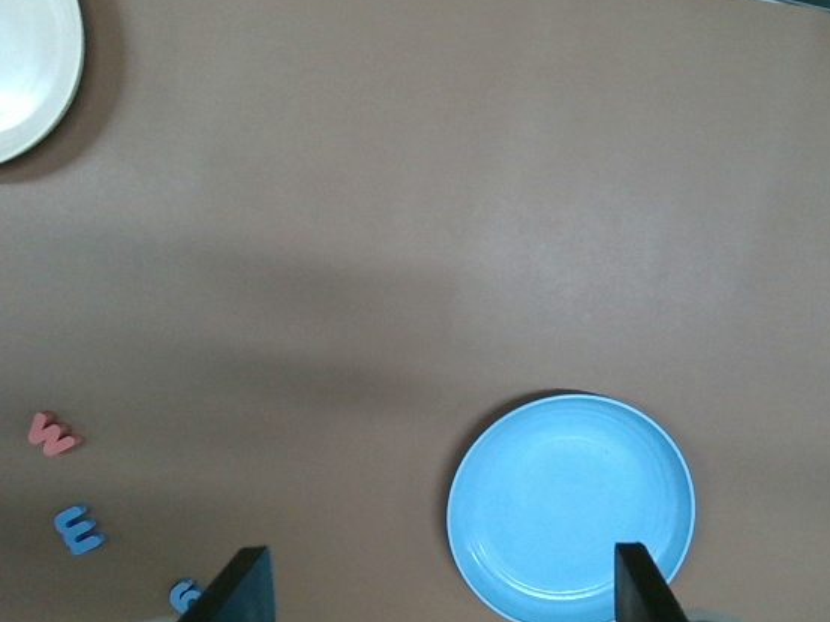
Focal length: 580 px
The lateral correction needed for the blue plate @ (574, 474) is to the right.
The depth of the blue plate is 47.3 centimetres.
